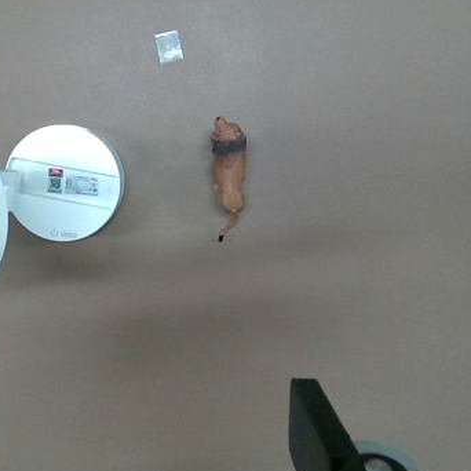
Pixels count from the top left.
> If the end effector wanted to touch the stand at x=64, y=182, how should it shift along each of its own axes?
Left 9.6cm, then up 3.5cm, then forward 38.4cm
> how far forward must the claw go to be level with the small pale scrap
40.8cm
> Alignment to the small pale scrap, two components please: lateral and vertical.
Right 1.0cm, then up 17.6cm
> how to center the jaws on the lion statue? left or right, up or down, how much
Right 7.0cm, then up 5.1cm
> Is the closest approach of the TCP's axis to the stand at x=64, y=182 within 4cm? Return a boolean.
False
